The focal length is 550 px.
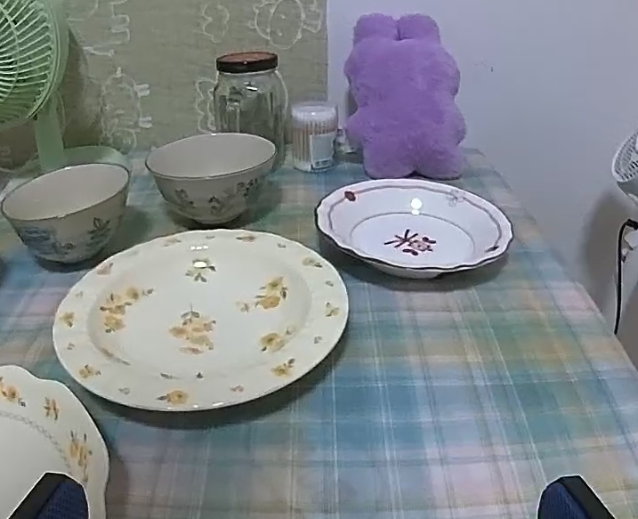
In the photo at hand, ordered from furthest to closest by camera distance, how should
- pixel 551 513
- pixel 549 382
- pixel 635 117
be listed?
pixel 635 117 → pixel 549 382 → pixel 551 513

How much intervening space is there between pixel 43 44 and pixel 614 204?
846 mm

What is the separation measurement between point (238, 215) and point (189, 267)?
12.7 cm

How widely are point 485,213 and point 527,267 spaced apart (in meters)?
0.068

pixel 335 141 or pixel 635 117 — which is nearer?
pixel 335 141

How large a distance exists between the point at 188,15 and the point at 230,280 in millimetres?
427

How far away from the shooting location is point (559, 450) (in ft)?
0.972

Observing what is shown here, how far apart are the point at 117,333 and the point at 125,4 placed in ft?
1.636

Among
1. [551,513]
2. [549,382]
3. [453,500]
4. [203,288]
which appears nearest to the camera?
[551,513]

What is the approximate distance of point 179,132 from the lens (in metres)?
0.750

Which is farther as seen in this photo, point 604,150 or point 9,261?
point 604,150

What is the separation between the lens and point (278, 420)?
321 millimetres

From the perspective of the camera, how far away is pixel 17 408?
29.5 centimetres

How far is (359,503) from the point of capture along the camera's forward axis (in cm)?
27.0

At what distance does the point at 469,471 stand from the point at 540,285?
0.722 feet

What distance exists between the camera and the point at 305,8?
0.670 m

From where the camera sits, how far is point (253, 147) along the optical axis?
561mm

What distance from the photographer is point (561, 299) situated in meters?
0.432

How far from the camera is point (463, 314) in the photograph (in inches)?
16.30

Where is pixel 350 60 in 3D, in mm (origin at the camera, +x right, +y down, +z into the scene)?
(39, -249, 656)

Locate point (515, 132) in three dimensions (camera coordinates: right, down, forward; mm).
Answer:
(287, -192, 759)

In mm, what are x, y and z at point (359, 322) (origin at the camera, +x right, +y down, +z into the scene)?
(30, 47, 407)

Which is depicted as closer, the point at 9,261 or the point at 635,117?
the point at 9,261
